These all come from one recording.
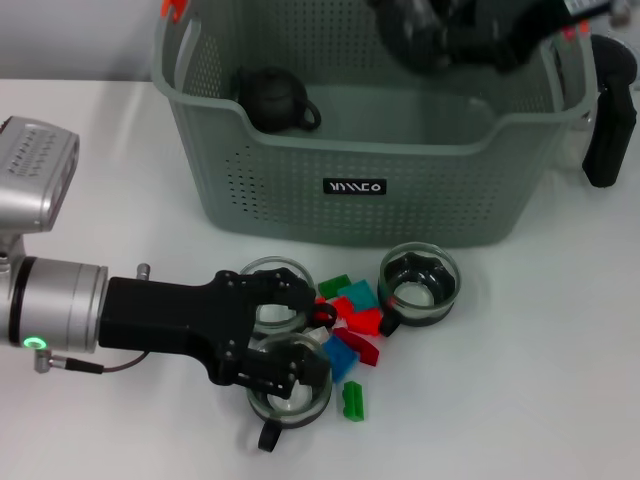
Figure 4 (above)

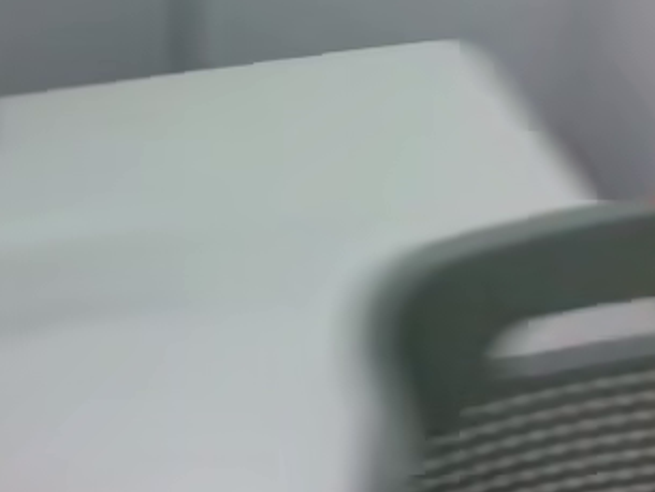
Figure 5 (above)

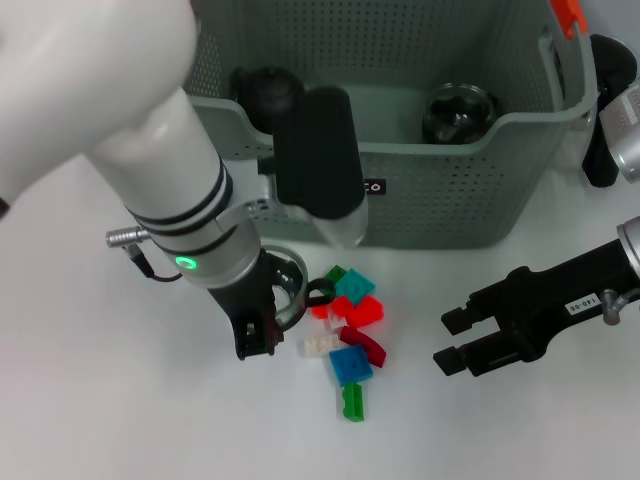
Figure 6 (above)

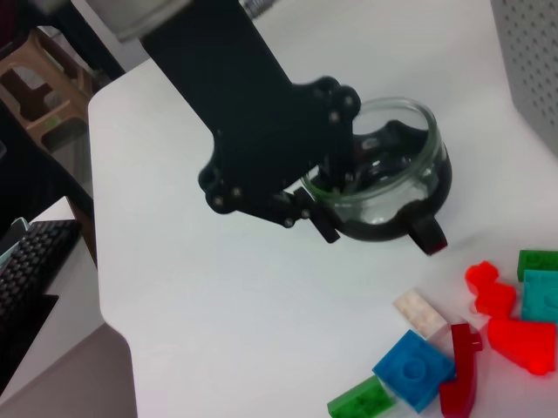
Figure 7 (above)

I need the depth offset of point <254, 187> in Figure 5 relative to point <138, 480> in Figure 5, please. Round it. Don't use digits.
sixteen centimetres
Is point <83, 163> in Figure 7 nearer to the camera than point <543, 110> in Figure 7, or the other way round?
point <543, 110> in Figure 7
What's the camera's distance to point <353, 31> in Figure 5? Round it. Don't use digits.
ninety centimetres
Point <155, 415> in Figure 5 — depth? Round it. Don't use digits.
sixty centimetres
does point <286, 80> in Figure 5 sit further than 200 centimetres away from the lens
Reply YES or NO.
NO
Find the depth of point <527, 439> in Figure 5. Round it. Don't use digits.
forty-nine centimetres
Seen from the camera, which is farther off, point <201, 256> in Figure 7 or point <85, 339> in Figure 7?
point <85, 339> in Figure 7
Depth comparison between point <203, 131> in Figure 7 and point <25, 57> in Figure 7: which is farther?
point <25, 57> in Figure 7
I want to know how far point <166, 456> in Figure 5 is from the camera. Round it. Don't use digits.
fifty-eight centimetres
